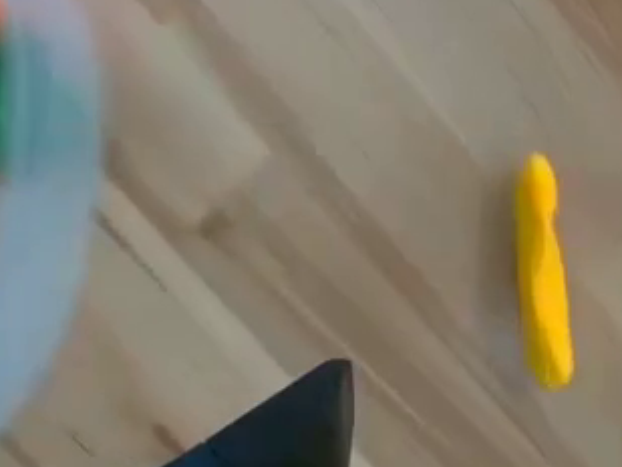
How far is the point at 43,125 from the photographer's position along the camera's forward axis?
218 mm

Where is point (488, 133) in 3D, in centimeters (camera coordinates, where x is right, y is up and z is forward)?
(5.1, 2.9, 18.5)

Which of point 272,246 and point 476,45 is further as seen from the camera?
point 272,246

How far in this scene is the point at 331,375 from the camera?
0.098 m

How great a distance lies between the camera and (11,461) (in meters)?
0.238

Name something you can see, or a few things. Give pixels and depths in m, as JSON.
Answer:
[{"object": "small yellow stick", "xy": [542, 276], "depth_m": 0.176}]

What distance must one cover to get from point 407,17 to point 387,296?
0.268 feet

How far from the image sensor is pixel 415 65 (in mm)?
188

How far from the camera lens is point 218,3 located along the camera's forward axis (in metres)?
0.202

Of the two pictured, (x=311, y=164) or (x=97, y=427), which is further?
(x=97, y=427)

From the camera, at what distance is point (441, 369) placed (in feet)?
0.646

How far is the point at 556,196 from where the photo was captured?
0.182 meters

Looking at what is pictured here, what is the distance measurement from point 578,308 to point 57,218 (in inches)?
6.39

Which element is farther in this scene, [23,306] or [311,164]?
[23,306]

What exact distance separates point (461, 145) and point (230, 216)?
0.073 meters

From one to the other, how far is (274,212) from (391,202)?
0.117ft

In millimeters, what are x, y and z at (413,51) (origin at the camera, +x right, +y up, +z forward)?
(30, 52, 188)

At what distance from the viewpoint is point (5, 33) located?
187mm
